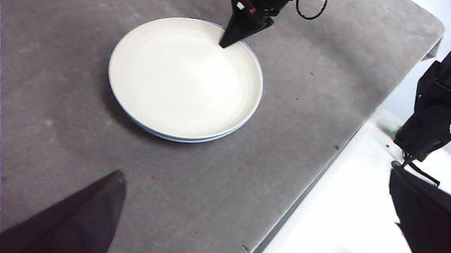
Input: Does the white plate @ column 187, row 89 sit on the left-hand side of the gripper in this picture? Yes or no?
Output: Yes
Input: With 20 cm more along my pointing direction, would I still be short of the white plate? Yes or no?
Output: Yes
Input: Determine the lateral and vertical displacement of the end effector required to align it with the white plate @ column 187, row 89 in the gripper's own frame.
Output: Left 10.7 cm, then down 11.1 cm
